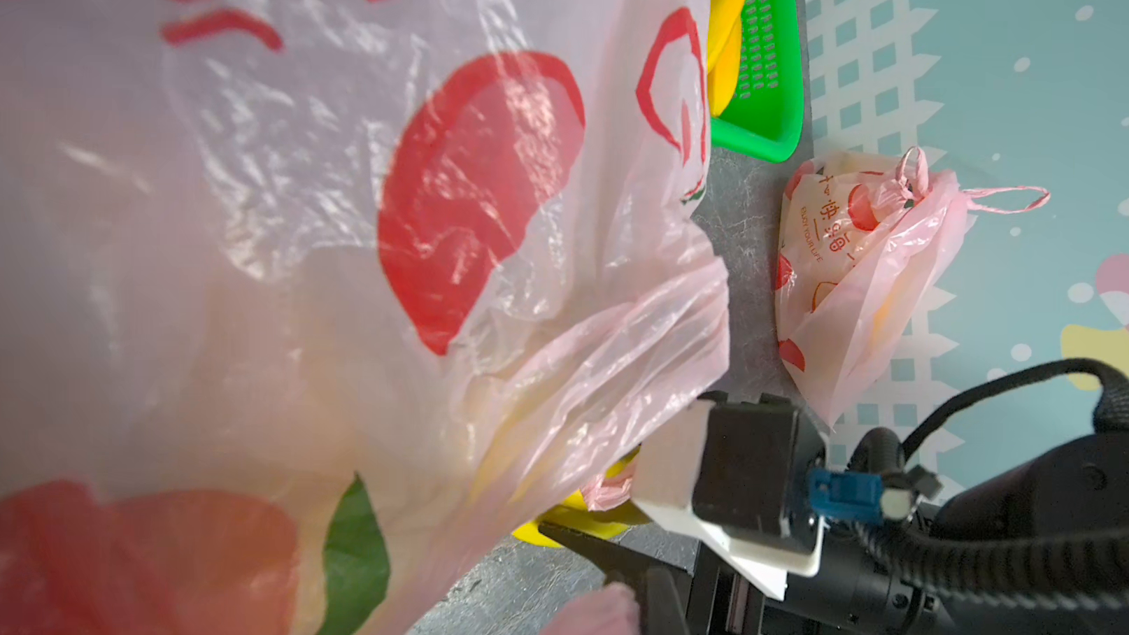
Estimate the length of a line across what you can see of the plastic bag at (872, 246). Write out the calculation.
Real size: about 19.1 cm
Opposite edges: (795, 173), (923, 294)
Apparent size = sqrt((923 - 795)^2 + (294 - 173)^2) = 176 px
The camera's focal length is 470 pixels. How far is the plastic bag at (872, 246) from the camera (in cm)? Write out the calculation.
Distance from the camera = focal length * real size / apparent size = 470 * 19.1 / 176 = 51.0 cm
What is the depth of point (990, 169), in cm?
60.3
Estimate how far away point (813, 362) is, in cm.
53.4
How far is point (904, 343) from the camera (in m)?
0.67
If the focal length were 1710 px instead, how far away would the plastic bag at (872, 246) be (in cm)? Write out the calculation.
Distance from the camera = focal length * real size / apparent size = 1710 * 19.1 / 176 = 185.6 cm
